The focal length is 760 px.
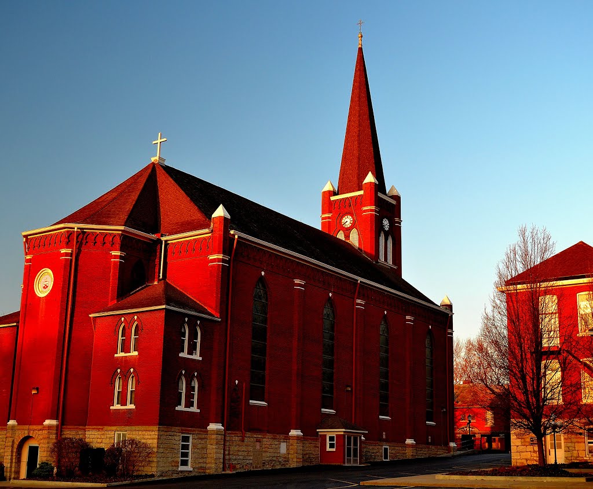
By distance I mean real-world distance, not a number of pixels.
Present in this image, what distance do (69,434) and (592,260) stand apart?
28626mm

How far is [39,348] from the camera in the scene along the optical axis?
128ft

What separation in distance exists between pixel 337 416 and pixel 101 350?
1641 centimetres

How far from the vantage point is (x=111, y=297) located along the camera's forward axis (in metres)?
39.3

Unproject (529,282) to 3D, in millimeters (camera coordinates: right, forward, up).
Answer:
(10631, 34625, -1717)

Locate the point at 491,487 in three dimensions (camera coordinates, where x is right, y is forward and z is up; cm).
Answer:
(736, 2867, -919)

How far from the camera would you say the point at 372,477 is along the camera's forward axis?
1398 inches

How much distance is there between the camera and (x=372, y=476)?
36188 mm

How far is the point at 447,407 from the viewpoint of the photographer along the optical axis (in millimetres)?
61156

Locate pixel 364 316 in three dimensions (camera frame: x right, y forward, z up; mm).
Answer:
(4633, 51688, -4889)

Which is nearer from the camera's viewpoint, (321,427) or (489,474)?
(489,474)

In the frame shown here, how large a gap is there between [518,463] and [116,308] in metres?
21.9

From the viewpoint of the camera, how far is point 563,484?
93.1 ft

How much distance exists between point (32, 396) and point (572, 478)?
84.1 feet

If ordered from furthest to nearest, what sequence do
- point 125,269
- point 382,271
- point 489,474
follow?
1. point 382,271
2. point 125,269
3. point 489,474

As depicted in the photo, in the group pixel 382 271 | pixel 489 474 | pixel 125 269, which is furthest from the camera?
pixel 382 271

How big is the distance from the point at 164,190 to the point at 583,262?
2404cm

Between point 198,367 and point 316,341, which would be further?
point 316,341

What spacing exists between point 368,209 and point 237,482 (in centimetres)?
3569

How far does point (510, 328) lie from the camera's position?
1348 inches

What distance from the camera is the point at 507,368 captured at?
33.6 metres

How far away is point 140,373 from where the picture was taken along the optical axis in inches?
1422

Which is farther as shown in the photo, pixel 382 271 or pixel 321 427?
pixel 382 271
